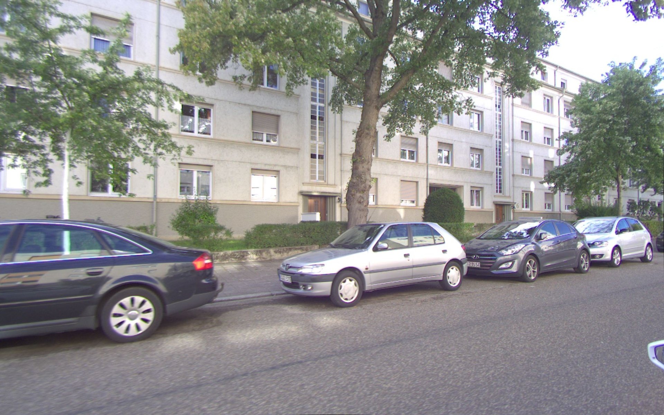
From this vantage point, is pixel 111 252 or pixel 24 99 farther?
pixel 24 99

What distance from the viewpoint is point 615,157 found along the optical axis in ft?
64.5

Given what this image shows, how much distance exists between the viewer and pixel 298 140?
19812 millimetres

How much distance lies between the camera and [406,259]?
638cm

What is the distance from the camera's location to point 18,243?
3.80m

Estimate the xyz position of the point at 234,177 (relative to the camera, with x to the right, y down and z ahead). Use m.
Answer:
(-5.21, -1.63, 17.80)

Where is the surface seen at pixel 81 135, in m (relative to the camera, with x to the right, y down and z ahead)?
(-5.62, -1.59, 7.56)

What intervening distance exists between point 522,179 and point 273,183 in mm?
23308

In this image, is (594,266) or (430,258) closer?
(430,258)

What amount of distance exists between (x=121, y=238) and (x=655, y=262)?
14.2m

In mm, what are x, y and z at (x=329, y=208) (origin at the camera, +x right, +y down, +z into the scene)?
(-326, -68, 20918)

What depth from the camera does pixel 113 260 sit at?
398cm

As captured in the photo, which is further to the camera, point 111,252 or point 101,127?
point 101,127

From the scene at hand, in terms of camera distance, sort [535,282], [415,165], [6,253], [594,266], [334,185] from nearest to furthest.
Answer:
[6,253]
[535,282]
[594,266]
[334,185]
[415,165]

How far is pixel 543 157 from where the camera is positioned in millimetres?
32817

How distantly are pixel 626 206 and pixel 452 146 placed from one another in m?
25.6

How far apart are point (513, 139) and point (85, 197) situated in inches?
1225

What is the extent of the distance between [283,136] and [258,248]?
9696mm

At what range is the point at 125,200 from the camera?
50.4 ft

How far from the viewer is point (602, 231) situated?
35.4ft

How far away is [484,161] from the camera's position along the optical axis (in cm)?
2797

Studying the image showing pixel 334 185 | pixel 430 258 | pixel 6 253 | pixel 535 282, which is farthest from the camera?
pixel 334 185

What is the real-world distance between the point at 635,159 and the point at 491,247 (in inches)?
724
